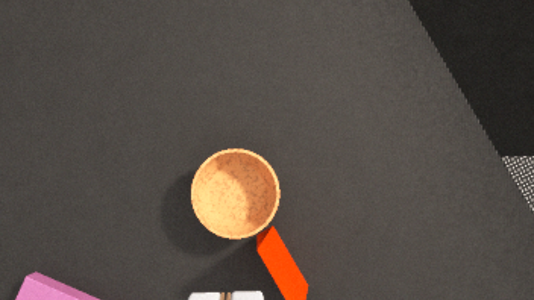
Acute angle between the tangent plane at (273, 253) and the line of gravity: 14°
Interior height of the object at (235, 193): 2 cm
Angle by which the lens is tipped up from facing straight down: 3°
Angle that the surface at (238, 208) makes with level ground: 0°
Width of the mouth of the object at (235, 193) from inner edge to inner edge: 5 cm
